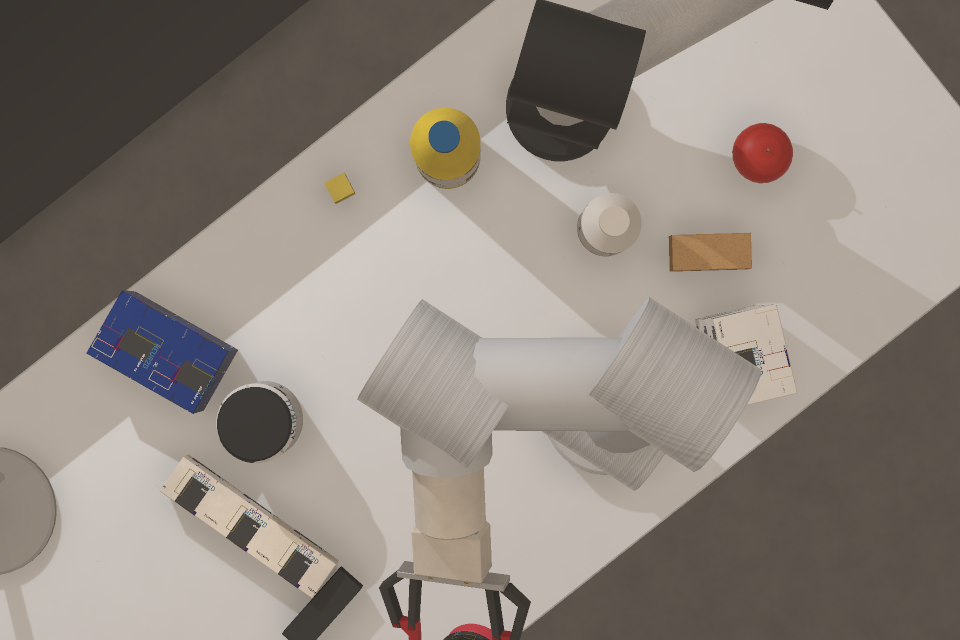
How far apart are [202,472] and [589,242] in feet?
1.542

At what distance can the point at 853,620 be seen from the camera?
290.0 centimetres

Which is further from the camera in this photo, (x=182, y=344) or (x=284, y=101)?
(x=284, y=101)

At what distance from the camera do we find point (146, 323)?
6.268 feet

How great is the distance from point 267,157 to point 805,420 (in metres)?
0.932

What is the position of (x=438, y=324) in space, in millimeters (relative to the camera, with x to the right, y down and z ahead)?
(-35, 4, 1571)

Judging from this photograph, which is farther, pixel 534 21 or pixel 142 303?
pixel 142 303

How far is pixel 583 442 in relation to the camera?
5.933 feet

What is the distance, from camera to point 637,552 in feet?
9.516

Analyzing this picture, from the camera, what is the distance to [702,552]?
9.516 ft

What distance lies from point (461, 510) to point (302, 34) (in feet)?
4.749

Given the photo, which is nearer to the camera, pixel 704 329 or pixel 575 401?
pixel 575 401

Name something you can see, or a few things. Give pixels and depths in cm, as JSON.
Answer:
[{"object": "box", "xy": [162, 351], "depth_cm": 191.1}, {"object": "bottle", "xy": [446, 147], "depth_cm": 177.5}]

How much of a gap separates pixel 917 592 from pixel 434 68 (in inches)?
53.46

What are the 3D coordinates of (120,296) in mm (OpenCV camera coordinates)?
(-368, -24, 1911)

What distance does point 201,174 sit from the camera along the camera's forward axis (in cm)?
290.2

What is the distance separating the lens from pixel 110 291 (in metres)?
2.901

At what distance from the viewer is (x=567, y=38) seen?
4.998 feet
